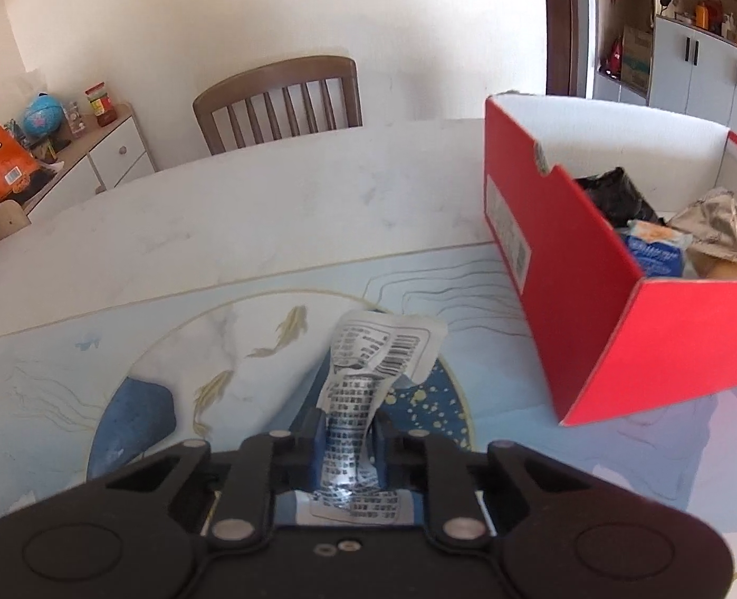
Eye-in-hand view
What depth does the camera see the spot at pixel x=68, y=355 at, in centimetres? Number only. 27.0
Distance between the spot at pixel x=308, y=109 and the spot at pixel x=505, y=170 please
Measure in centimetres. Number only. 93.7
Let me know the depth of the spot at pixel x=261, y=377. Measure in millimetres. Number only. 235
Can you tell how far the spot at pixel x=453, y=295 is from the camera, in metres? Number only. 0.266
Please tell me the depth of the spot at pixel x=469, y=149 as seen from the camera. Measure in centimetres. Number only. 42.8
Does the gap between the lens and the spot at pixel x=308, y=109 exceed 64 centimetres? yes
